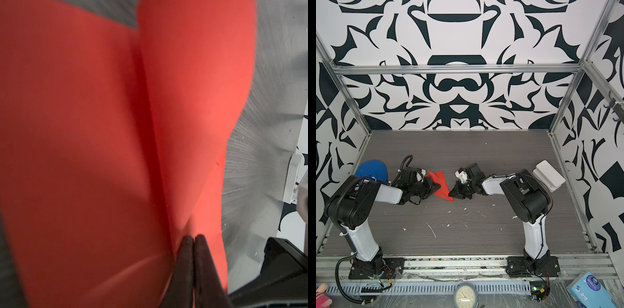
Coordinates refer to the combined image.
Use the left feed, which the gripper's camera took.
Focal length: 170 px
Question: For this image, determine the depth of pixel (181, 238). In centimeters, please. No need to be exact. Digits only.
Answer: 9

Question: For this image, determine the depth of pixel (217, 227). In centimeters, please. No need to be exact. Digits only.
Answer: 12

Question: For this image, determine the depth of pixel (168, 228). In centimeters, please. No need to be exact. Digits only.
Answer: 9

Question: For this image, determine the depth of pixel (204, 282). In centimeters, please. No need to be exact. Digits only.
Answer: 6

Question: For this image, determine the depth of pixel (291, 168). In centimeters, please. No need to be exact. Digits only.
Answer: 43

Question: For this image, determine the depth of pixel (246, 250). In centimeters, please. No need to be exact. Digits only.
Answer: 22

